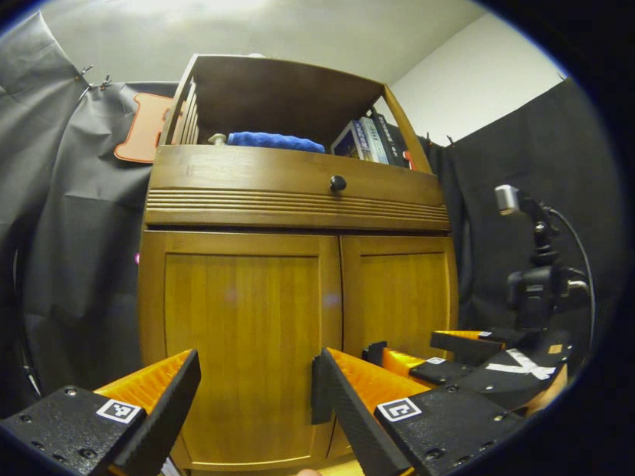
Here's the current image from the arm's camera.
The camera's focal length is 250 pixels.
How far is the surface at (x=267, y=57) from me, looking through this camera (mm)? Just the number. 477
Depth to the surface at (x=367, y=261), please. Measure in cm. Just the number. 36.7
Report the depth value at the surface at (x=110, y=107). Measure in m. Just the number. 0.495
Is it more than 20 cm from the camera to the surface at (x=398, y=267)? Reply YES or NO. YES
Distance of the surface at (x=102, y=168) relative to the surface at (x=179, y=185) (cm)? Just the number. 47.4
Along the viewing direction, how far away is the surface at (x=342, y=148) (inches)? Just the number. 27.2
